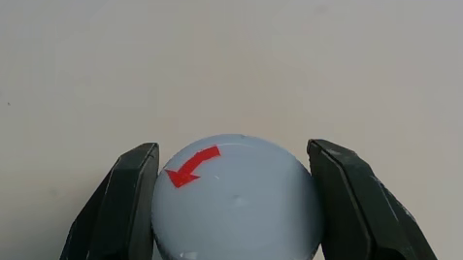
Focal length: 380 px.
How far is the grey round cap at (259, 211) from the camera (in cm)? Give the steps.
Physical size ≈ 4.7 cm
Edge pixels: (155, 237), (317, 197)
Size in the image = √((317 − 155)² + (237 − 197)²) = 167 px
Depth = focal length × physical size ÷ size in the image = 380 × 4.7 ÷ 167 = 10.7 cm
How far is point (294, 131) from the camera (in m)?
0.168
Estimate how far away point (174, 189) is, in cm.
10.8
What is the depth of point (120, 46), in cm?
22.4
